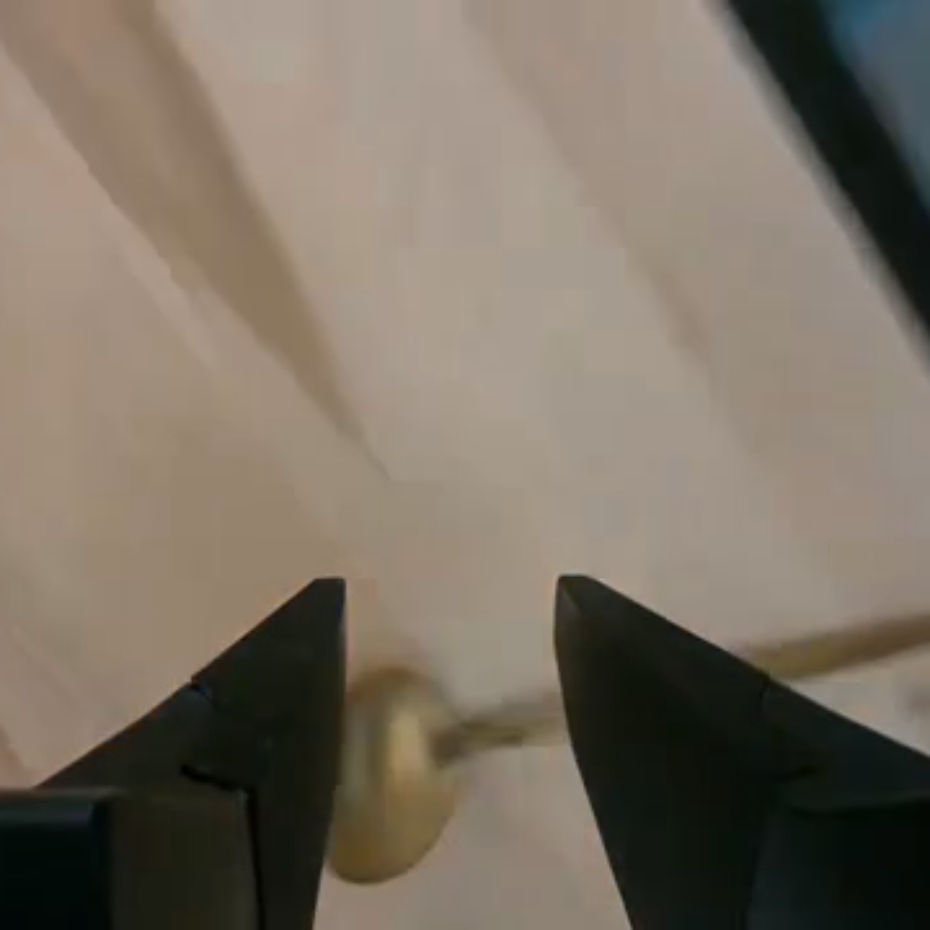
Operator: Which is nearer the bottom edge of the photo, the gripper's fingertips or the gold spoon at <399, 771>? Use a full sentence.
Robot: The gold spoon at <399, 771> is closer to the bottom edge than the gripper's fingertips.
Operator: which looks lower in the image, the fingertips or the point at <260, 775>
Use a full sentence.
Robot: In the image, the point at <260, 775> appears lower than the fingertips.
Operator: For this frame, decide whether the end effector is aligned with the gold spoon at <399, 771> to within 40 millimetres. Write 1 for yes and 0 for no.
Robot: 0
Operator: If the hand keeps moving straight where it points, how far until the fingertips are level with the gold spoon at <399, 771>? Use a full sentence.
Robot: The approach-axis offset between the TCP and the gold spoon at <399, 771> is 50 millimetres.
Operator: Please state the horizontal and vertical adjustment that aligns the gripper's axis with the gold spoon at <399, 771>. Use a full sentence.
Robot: In the gripper frame, pointing the fingers straight at the gold spoon at <399, 771> calls for a shift of 7 millimetres left and 66 millimetres down.
